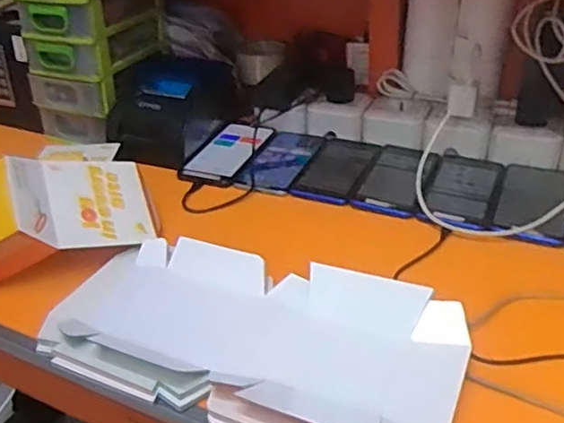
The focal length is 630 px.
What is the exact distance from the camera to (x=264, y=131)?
3.052 feet

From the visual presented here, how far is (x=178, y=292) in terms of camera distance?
60.0 cm

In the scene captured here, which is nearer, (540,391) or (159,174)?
(540,391)

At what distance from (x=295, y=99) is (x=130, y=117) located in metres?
0.24

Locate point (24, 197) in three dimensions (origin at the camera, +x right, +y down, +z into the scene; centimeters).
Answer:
(-26.0, -1.4, 60.9)

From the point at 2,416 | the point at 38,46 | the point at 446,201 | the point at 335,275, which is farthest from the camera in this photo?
the point at 2,416

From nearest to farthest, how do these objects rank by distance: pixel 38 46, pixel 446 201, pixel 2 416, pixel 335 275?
pixel 335 275 → pixel 446 201 → pixel 38 46 → pixel 2 416

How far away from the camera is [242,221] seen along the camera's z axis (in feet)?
2.42

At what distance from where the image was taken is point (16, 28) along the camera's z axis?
91.5 centimetres

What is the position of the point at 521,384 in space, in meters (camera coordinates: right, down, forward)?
(0.185, 0.136, 0.517)

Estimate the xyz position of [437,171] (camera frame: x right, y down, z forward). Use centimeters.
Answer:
(19.1, -5.0, 81.7)

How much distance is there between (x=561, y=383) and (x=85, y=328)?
39.5cm

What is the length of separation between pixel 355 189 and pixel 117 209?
289 millimetres

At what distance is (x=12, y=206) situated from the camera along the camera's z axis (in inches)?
23.52

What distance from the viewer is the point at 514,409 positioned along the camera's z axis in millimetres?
490

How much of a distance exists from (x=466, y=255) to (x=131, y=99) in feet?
1.66

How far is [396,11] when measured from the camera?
3.003 feet

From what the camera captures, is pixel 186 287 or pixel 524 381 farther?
pixel 186 287

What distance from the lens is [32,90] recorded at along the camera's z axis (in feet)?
3.03

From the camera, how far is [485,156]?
84.8 centimetres

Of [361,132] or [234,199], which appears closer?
[234,199]

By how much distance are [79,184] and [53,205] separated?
44 mm

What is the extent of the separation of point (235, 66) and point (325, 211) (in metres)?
0.39
